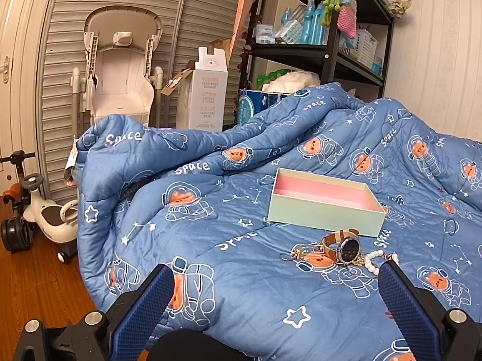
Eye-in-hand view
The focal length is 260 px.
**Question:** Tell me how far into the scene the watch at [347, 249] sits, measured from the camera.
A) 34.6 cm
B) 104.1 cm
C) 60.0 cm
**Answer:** A

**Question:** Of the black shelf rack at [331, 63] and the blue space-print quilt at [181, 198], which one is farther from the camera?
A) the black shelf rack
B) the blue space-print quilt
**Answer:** A

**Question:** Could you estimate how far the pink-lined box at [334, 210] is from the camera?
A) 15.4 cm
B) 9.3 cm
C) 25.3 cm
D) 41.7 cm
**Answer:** D

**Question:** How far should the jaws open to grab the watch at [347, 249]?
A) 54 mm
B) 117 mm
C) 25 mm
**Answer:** A

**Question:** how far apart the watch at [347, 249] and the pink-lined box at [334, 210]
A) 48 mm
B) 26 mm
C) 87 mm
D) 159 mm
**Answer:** C

